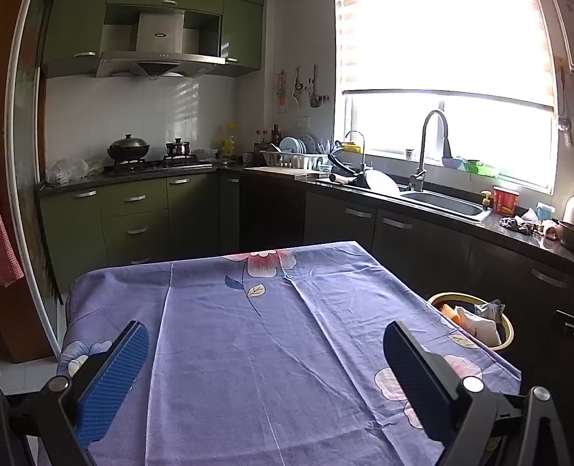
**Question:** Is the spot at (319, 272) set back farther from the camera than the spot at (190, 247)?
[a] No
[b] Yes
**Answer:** a

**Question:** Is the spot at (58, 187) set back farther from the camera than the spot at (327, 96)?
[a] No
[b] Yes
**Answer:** a

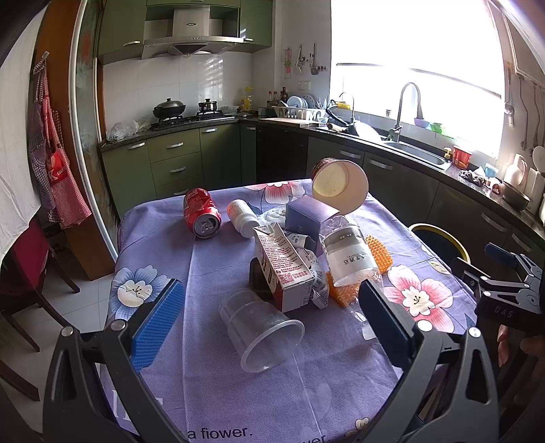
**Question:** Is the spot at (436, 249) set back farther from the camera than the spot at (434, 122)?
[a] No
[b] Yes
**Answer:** a

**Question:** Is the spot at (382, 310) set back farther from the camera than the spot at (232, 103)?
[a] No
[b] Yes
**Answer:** a

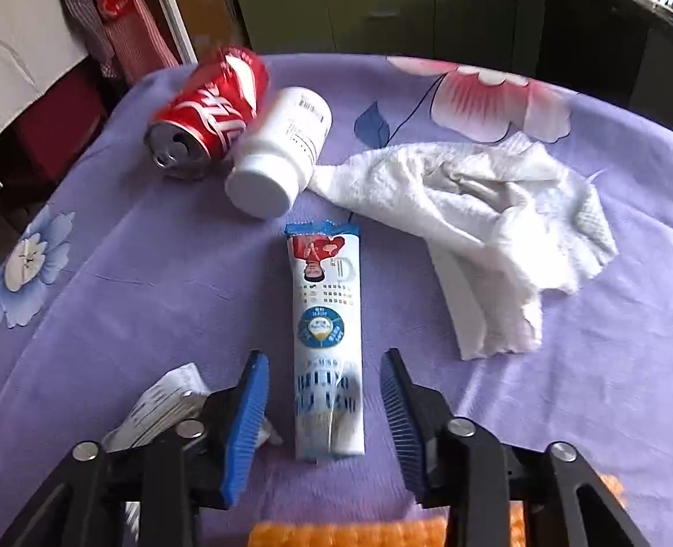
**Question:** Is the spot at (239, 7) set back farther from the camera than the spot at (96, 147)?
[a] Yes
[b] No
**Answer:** a

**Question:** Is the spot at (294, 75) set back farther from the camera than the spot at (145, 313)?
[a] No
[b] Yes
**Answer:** b

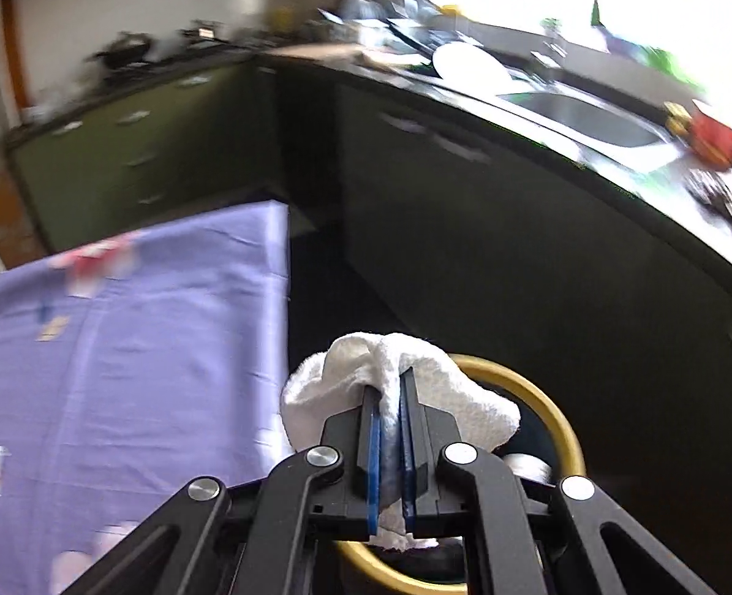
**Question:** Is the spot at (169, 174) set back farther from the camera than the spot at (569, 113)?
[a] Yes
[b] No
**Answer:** a

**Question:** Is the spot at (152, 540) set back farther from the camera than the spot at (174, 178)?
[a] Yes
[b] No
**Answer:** b

